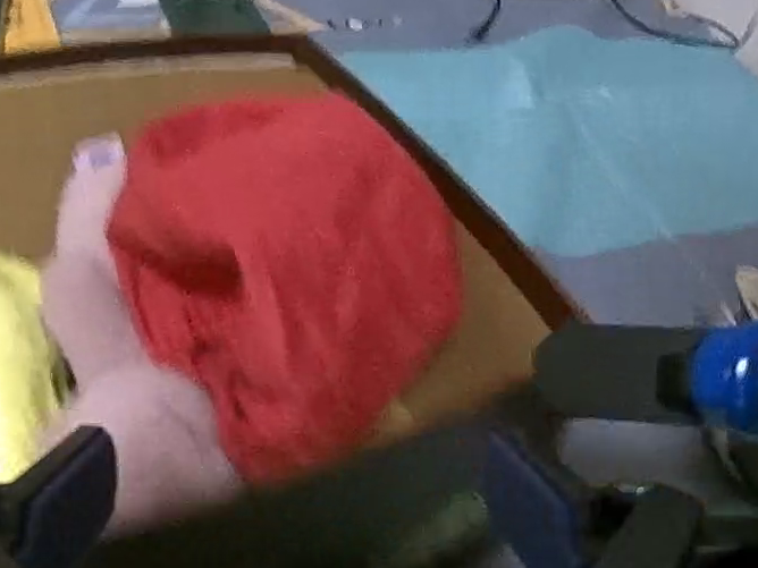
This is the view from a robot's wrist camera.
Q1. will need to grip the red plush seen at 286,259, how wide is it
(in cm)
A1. It's about 10.4 cm across.

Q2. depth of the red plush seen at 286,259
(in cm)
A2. The depth is 22.6 cm.

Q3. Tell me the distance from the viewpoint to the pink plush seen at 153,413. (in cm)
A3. Somewhere near 24.6 cm.

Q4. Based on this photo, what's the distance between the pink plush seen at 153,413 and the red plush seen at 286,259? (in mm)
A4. That's roughly 65 mm.

